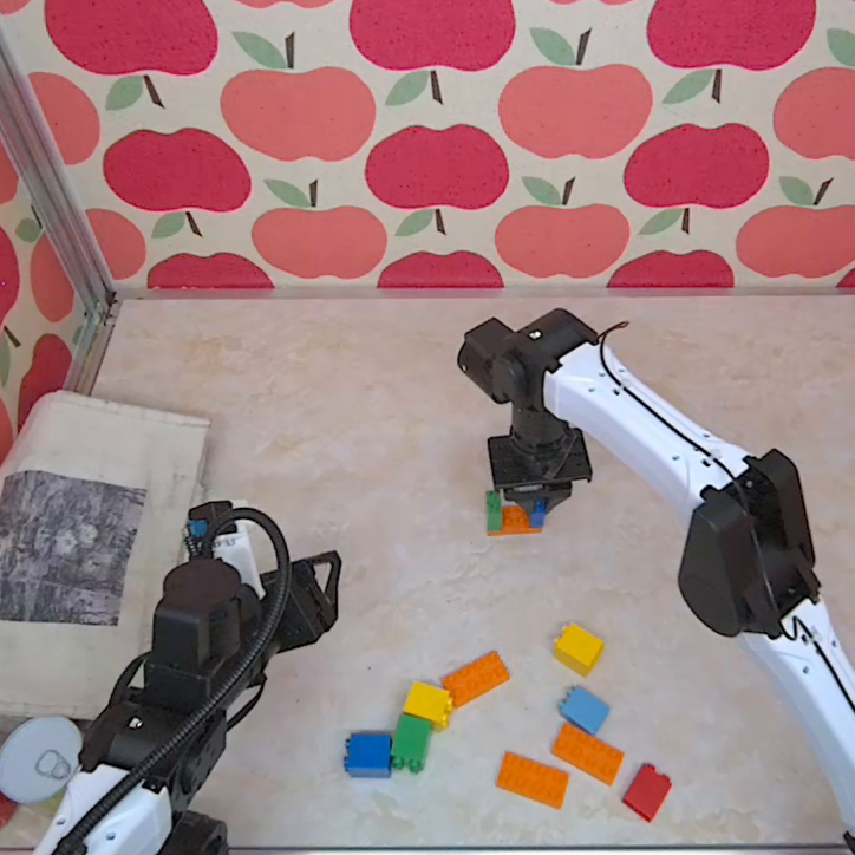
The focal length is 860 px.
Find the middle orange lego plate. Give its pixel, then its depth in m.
(575, 746), 0.834 m
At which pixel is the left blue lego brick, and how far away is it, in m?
(366, 755), 0.814 m
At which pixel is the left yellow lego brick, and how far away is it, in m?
(432, 703), 0.844 m
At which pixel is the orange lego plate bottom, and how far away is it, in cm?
(535, 783), 81.2 cm
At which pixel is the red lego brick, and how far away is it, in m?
(647, 791), 0.806 m
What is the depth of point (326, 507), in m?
1.020
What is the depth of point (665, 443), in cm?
67.2
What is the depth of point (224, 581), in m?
0.653
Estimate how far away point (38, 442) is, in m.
0.982
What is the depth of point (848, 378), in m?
1.141
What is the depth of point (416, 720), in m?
0.838
